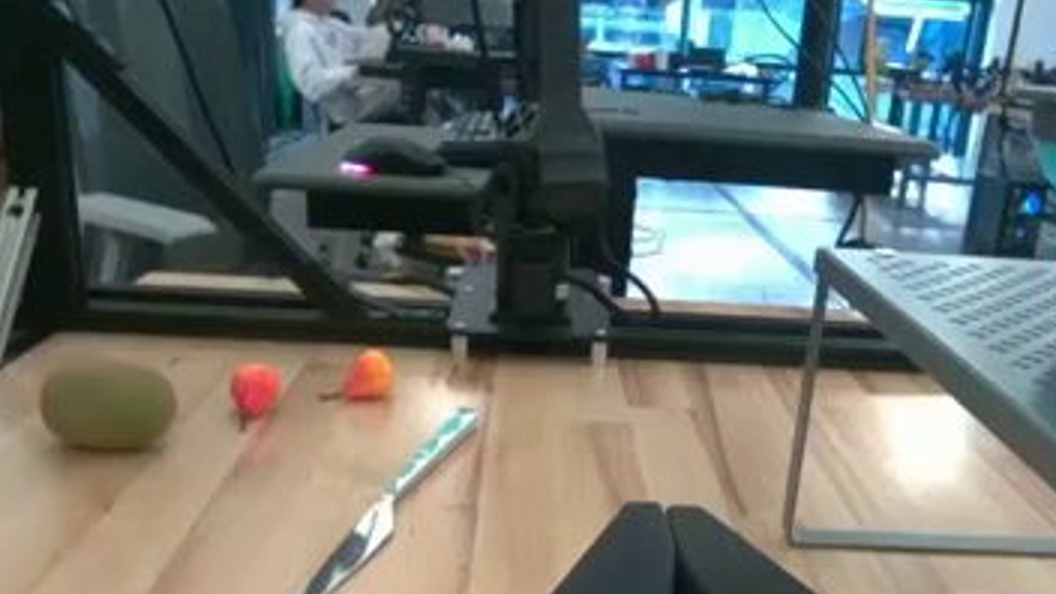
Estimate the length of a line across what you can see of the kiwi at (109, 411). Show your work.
True size ≈ 4.9 cm
Opposite edges: (109, 361), (109, 448)
Size in the image = 448 - 361 = 87 px
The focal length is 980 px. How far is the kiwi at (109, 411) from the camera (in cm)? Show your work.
Distance = focal length × true size / size in the image = 980 × 4.9 / 87 = 55.2 cm
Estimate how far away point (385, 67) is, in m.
3.448
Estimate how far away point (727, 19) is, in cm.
357.4
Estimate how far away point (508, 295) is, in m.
0.765
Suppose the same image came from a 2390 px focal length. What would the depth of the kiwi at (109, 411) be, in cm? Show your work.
Distance = focal length × true size / size in the image = 2390 × 4.9 / 87 = 134.6 cm
